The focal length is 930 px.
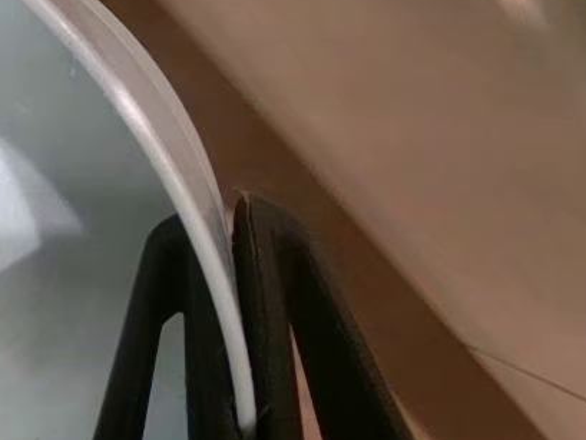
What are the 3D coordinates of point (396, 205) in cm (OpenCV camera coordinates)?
(4.9, -0.6, 47.7)

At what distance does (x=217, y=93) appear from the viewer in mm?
653

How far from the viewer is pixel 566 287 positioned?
0.38 meters

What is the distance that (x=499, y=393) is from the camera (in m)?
0.73

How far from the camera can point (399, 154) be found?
408mm

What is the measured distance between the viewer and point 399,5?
297 mm

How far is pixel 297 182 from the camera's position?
0.67 metres

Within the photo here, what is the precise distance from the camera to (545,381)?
1.662 feet

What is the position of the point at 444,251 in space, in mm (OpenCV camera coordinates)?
(72, 16, 470)

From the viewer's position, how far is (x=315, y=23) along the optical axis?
36.6 centimetres

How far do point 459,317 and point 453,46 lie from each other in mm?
284

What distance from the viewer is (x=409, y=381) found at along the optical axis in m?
0.70

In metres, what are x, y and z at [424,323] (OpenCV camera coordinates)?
(0.095, 0.078, 0.709)
